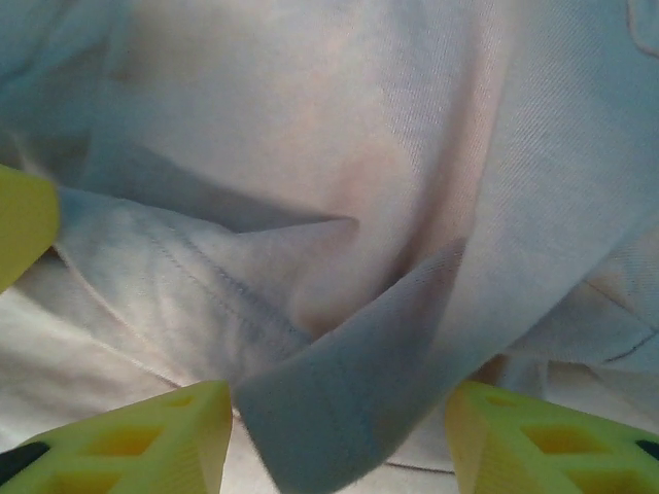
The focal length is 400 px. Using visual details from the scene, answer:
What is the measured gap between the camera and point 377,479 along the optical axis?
120 mm

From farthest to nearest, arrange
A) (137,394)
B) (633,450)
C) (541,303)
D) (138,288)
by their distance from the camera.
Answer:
1. (137,394)
2. (138,288)
3. (541,303)
4. (633,450)

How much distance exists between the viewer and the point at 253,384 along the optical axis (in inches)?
3.52

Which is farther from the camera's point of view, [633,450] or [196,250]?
[196,250]

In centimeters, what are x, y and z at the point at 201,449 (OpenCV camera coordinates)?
(-2.4, 3.7, 7.6)

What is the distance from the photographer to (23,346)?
0.15m

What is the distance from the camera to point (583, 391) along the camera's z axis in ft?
0.36

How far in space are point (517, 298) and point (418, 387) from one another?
1.12 inches

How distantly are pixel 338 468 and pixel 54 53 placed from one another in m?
0.18

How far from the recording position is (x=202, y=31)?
146mm

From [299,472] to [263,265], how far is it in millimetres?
54

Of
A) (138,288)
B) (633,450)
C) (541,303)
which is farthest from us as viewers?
(138,288)

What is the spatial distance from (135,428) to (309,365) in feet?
0.12

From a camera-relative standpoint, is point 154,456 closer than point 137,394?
Yes

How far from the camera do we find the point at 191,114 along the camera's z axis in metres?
0.15

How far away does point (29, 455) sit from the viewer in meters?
0.06

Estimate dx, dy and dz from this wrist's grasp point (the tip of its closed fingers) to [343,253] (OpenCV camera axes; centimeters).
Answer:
(0.2, -3.4, 2.2)

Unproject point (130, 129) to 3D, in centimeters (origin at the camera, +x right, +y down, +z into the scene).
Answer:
(-7.5, -4.6, 14.9)

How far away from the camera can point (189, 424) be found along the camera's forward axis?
71 millimetres

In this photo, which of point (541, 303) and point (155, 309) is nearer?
point (541, 303)

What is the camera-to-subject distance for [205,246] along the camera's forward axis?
0.12 meters

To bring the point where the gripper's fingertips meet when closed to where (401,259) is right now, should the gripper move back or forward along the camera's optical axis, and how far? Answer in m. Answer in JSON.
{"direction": "forward", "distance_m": 0.019}

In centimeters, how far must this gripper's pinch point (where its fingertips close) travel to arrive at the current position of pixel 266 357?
2.8

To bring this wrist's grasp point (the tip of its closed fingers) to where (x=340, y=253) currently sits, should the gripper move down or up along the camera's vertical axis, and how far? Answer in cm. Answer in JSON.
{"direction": "up", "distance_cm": 3.4}

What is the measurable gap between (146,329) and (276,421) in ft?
0.17

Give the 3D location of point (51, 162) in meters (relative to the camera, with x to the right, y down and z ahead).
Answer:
(-0.103, -0.033, 0.147)

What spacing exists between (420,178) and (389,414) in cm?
6.1
